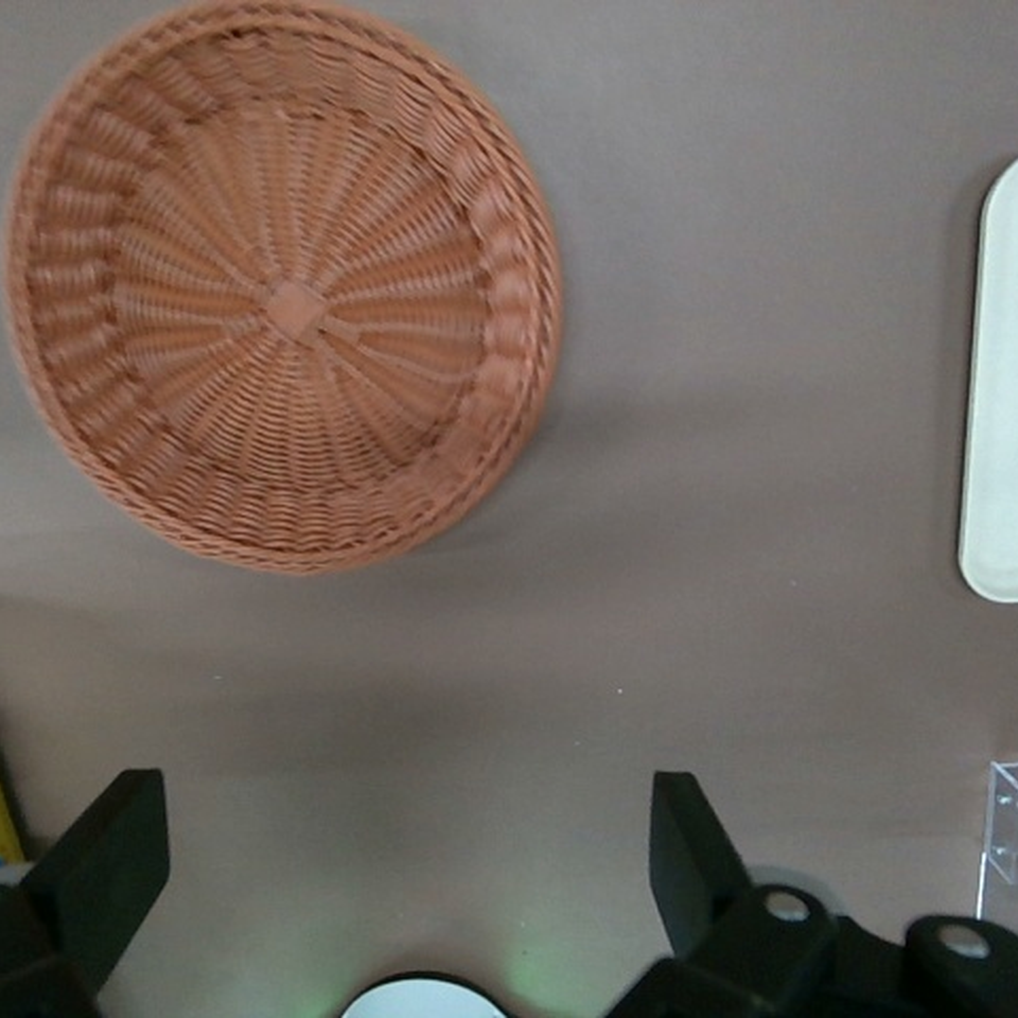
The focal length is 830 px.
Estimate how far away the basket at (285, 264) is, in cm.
43.2
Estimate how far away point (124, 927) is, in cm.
13.2
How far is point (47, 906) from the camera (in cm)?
11.2
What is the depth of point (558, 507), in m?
0.52
